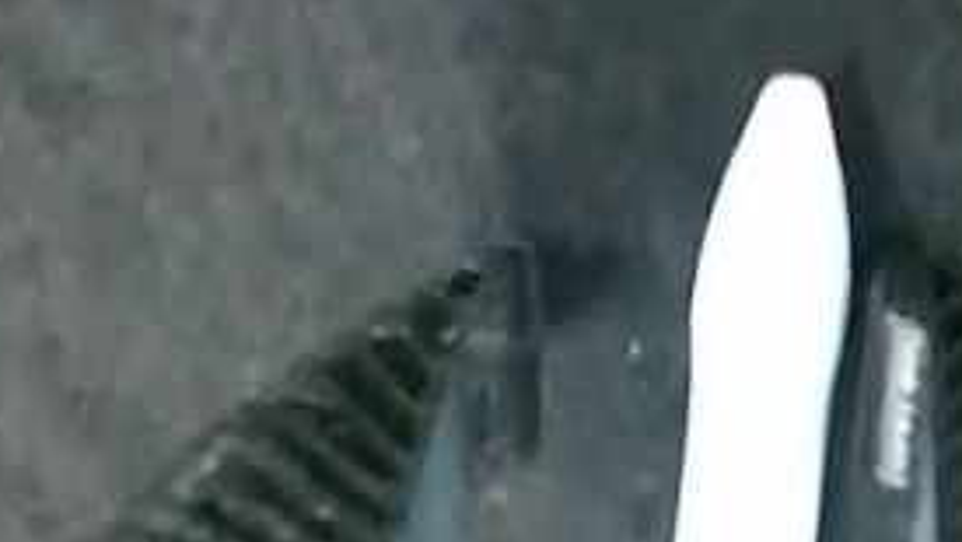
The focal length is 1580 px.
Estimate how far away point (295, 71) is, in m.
0.114
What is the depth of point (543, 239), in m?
0.120
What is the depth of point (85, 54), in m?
0.115
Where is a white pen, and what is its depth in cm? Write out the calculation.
Pixel: (760, 417)
Edges: (680, 503), (815, 515)
Apparent size = √((815 - 680)² + (515 - 503)²) = 136 px
Real size ≈ 1.1 cm
Depth = focal length · real size / apparent size = 1580 · 1.1 / 136 = 12.8 cm
